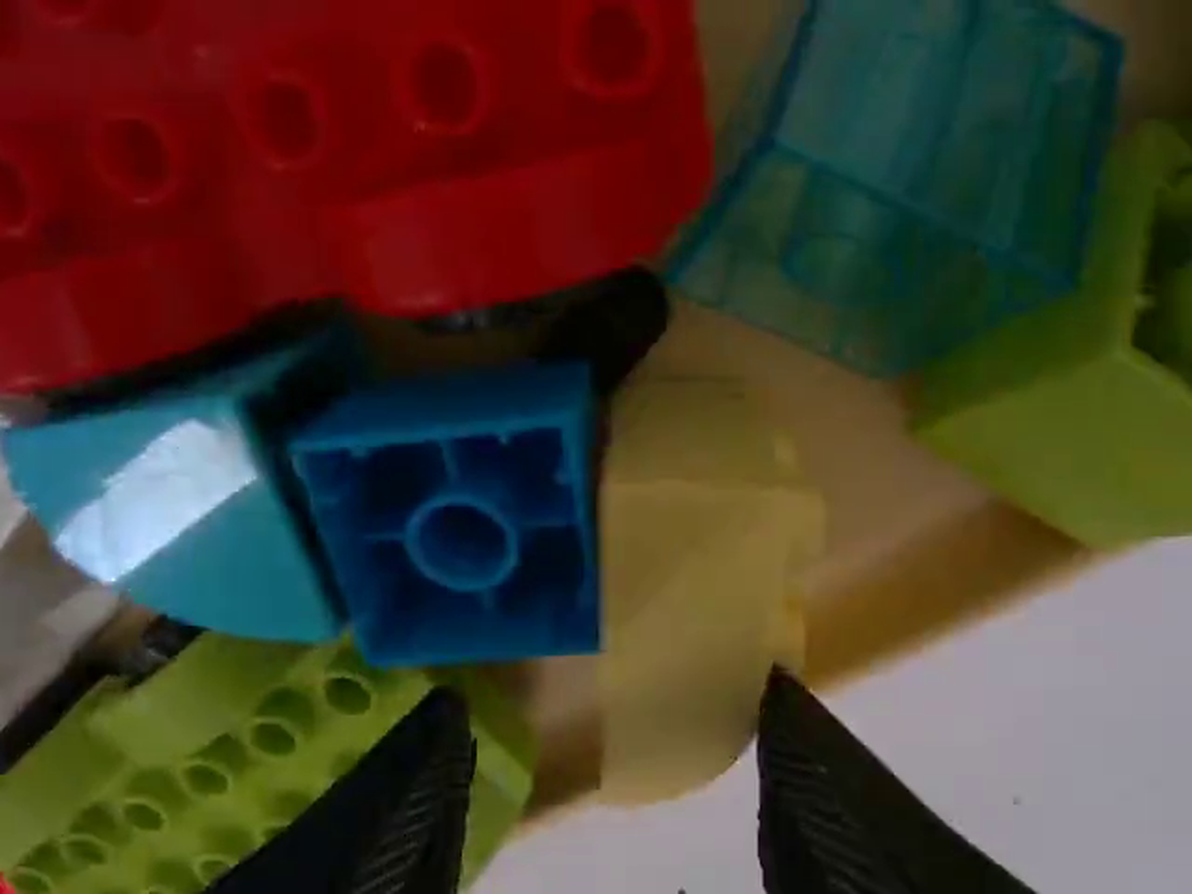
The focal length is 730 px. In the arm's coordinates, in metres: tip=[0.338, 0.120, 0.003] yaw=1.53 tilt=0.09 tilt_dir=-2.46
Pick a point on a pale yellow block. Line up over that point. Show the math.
Pale yellow block: pixel (690, 580)
Spot straight below the gripper: (615, 718)
Error right in the image ~ 0.008 m
Error up in the image ~ 0.024 m
Image right, in the arm's axes = (cos(yaw), sin(yaw)) = (cos(1.53), sin(1.53)) = (0.041, 0.999)
Image up, in the arm's axes = (-sin(yaw), cos(yaw)) = (-0.999, 0.041)
Move = error right * image right + error up * image up = 0.008 * (0.041, 0.999) + 0.024 * (-0.999, 0.041) = (-0.024, 0.009) m
Target = tip + move = (0.338, 0.120) + (-0.024, 0.009) = (0.314, 0.129) m
Distance to move = sqrt((-0.024)**2 + 0.009**2) = 0.026 m
Lined up before moving (within 0.02 m)? 0.026 >= 0.02, so no
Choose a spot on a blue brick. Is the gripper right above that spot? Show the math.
Blue brick: pixel (451, 520)
Spot straight below the gripper: (615, 718)
Error right in the image ~ -0.019 m
Error up in the image ~ 0.028 m
Image right, in the arm's axes = (cos(yaw), sin(yaw)) = (cos(1.53), sin(1.53)) = (0.041, 0.999)
Image up, in the arm's axes = (-sin(yaw), cos(yaw)) = (-0.999, 0.041)
Move = error right * image right + error up * image up = -0.019 * (0.041, 0.999) + 0.028 * (-0.999, 0.041) = (-0.029, -0.018) m
Target = tip + move = (0.338, 0.120) + (-0.029, -0.018) = (0.309, 0.102) m
Distance to move = sqrt((-0.029)**2 + (-0.018)**2) = 0.034 m
Lined up (within 0.02 m)? 0.034 >= 0.02, so no
